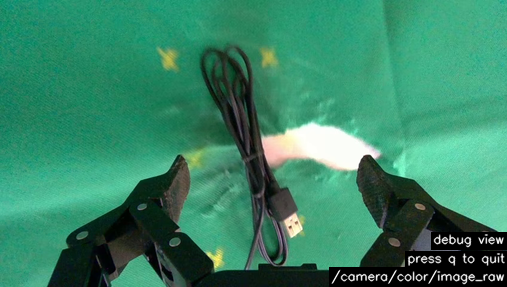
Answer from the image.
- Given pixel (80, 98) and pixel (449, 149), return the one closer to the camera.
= pixel (80, 98)
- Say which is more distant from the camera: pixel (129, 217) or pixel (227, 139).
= pixel (227, 139)
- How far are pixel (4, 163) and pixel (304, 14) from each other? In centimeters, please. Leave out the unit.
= 22.1
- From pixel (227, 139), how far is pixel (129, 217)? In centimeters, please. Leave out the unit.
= 9.3
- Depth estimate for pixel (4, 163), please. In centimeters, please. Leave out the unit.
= 16.2
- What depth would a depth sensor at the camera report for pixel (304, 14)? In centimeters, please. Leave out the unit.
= 18.6
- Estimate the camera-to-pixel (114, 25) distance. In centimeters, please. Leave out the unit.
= 16.7
